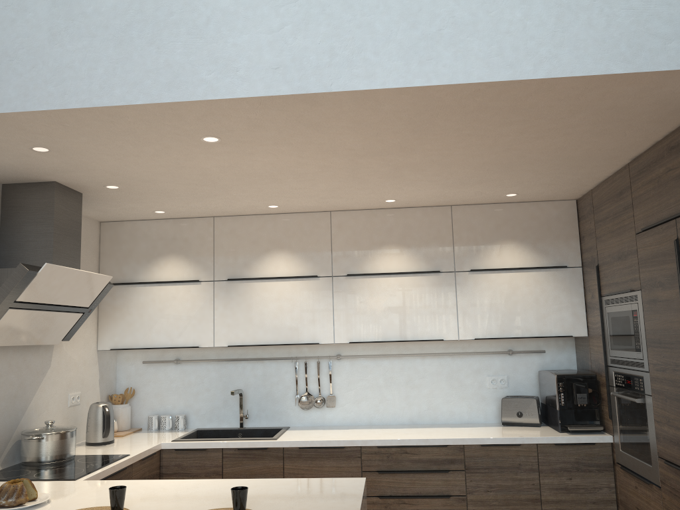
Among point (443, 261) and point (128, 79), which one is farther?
point (443, 261)

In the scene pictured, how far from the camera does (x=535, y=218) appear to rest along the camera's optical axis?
13.5 ft

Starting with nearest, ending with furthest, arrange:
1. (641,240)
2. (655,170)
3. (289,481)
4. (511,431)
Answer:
(289,481)
(655,170)
(641,240)
(511,431)

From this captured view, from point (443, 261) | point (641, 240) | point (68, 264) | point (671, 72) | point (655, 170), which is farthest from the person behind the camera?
point (443, 261)

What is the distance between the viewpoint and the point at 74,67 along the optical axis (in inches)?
89.5

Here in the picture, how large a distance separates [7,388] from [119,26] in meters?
2.13

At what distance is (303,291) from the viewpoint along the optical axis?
13.7 feet

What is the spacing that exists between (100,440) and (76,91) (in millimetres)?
2458

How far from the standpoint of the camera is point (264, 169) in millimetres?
3149

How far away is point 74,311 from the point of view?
139 inches

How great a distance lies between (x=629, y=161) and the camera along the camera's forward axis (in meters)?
3.19

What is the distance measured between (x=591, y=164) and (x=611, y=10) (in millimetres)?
1248

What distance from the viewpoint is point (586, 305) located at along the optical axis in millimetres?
3990

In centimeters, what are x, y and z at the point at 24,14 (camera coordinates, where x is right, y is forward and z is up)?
(-124, 232, 95)

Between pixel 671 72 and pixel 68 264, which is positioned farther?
pixel 68 264

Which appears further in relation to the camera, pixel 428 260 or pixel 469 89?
pixel 428 260

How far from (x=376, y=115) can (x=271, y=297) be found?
2077mm

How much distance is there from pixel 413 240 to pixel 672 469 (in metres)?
2.05

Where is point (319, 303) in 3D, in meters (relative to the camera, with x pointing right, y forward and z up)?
(-0.15, 4.16, -0.34)

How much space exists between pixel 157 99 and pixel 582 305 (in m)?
3.08

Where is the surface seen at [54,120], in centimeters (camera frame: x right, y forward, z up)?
(-115, 237, 54)

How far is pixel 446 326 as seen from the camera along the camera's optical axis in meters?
4.06

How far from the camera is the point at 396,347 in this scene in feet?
14.4
